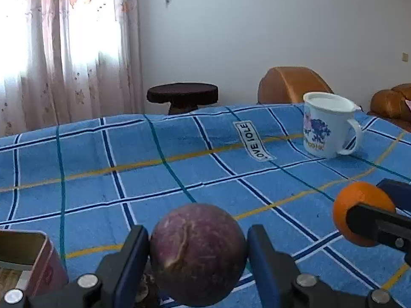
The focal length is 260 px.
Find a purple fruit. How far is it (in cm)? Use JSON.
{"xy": [199, 254], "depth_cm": 9.7}
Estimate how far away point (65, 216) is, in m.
0.272
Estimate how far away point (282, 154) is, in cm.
42.9
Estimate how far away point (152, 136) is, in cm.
40.1
